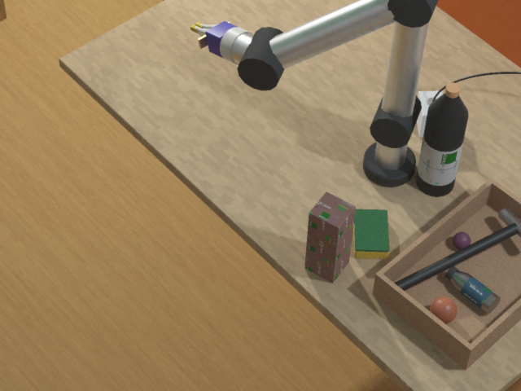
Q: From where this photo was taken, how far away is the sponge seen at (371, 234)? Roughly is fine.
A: 291 cm
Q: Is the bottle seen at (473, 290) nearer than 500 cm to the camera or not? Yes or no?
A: yes
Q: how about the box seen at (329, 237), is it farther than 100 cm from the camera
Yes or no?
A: yes
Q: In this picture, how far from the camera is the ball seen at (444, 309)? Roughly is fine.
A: 276 cm
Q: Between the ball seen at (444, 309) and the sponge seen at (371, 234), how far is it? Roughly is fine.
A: 25 cm
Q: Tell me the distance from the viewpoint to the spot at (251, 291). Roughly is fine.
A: 400 cm
